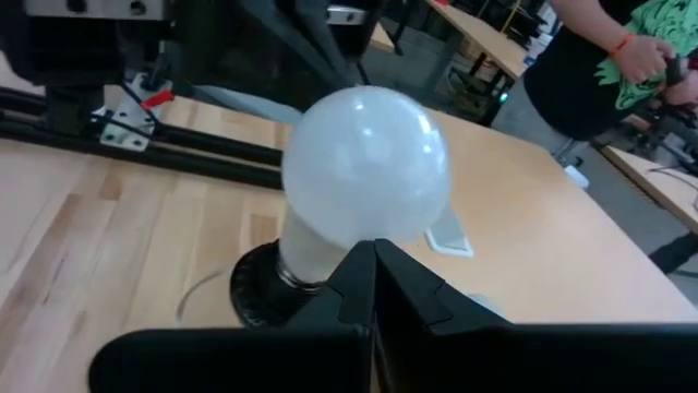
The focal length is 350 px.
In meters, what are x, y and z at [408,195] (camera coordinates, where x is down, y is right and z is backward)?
(0.001, 0.020, -0.115)

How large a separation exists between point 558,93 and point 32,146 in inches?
48.89

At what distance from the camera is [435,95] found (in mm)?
3450

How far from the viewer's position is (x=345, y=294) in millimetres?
70

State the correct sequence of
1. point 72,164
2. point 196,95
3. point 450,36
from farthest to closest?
1. point 450,36
2. point 196,95
3. point 72,164

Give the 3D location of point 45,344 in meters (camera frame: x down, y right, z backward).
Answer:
(0.119, -0.237, -0.276)

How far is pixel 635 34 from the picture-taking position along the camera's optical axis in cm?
92.0

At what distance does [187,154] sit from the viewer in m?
0.466

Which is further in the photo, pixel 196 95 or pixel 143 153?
pixel 196 95

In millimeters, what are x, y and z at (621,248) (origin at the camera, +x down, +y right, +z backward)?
(132, 647, -828)

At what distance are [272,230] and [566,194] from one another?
2.764ft

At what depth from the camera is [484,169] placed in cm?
84.6

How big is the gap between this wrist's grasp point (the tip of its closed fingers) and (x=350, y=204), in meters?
0.019

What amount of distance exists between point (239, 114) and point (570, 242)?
2.347 ft

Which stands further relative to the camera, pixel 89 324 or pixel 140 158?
pixel 140 158

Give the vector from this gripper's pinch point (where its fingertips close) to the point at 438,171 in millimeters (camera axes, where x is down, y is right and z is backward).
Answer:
(-26, 21, -12)

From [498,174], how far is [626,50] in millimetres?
494

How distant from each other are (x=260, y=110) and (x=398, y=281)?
2.069 ft

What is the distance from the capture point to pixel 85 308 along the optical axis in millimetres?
305

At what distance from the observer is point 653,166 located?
1385 mm

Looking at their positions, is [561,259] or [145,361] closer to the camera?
[145,361]

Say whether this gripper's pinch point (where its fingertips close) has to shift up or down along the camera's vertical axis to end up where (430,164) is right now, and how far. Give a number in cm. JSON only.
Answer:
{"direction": "up", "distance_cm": 2.8}

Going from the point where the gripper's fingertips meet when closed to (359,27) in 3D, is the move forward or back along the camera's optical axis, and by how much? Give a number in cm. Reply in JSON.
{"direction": "forward", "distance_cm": 12.7}

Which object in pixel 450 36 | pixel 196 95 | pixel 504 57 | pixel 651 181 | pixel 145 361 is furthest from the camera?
pixel 450 36

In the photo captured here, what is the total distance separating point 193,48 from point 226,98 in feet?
1.725

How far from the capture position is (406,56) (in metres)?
3.942

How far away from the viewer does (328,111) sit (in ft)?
0.404
